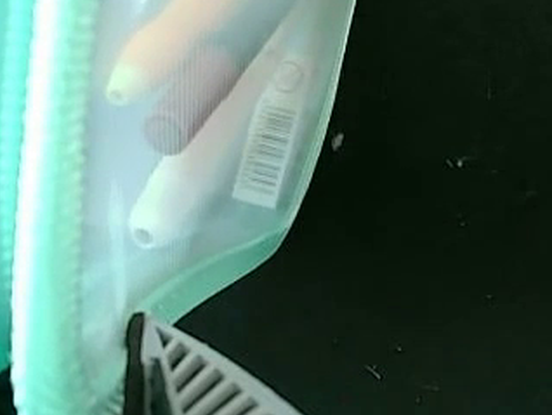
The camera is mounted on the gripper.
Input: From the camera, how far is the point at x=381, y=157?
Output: Approx. 26.7 cm
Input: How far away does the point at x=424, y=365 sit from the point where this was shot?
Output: Approx. 26.6 cm
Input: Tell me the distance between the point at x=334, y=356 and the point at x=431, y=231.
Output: Approx. 5.4 cm
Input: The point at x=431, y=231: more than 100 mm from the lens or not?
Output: Yes
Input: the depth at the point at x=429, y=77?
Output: Approx. 26.2 cm
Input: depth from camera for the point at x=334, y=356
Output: Approx. 27.3 cm
